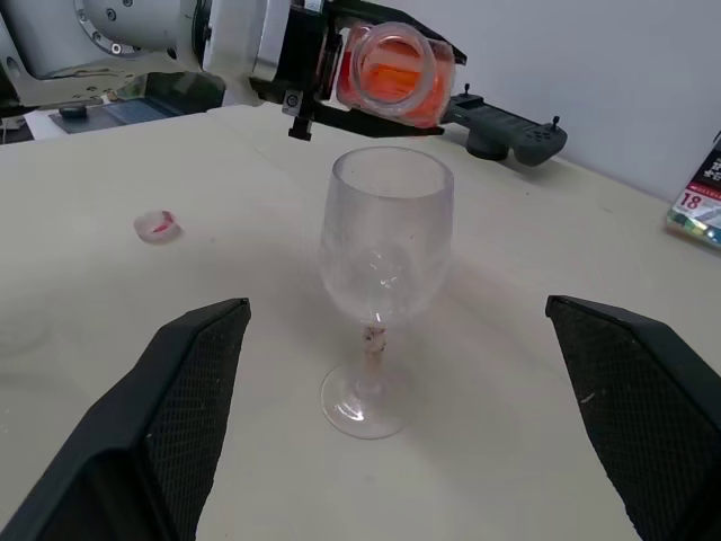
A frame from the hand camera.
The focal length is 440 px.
Query: Measure the width of the bottle near <397, 76> from the image. No need to be exact.
Result: 5 centimetres
